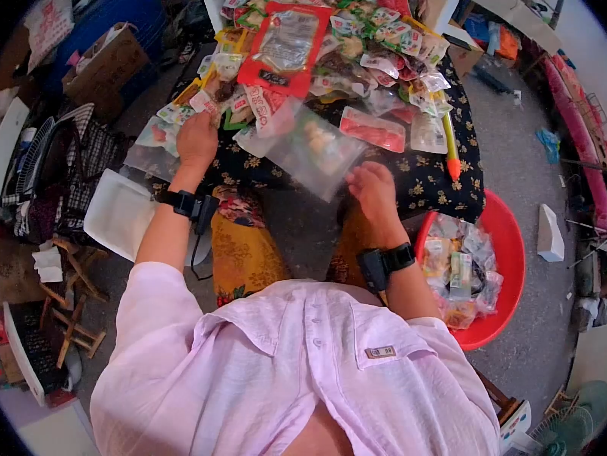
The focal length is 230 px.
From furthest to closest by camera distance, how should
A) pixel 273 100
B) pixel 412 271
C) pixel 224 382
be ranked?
1. pixel 273 100
2. pixel 412 271
3. pixel 224 382

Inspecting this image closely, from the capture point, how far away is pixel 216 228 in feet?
1.47

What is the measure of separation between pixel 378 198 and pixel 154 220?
353 mm

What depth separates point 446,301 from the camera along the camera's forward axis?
75.1 centimetres

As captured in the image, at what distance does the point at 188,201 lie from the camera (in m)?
0.33

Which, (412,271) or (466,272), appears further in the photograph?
(466,272)

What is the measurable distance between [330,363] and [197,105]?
51.5 centimetres

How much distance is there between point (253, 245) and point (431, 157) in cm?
41.4

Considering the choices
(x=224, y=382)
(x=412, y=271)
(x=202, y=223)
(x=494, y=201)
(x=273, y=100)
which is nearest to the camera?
(x=224, y=382)

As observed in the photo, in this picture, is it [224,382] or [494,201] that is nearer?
[224,382]

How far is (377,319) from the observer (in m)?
0.27

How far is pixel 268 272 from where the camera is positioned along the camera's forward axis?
46.7 centimetres

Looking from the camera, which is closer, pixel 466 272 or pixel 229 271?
pixel 229 271

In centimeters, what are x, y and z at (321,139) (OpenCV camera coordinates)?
(3.3, -16.6, 41.5)

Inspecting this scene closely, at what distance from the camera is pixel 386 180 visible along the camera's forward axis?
1.202 feet

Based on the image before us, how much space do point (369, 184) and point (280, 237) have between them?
557 mm

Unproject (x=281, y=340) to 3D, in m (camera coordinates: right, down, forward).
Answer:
(-0.024, 0.120, 0.227)

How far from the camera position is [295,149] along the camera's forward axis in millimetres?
421

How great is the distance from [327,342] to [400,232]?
211 mm

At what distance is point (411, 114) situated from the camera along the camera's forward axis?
439 mm

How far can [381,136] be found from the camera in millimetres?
431

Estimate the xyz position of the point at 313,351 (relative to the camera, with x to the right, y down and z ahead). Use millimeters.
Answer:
(10, 128, 218)

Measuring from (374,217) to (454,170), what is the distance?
23.9cm
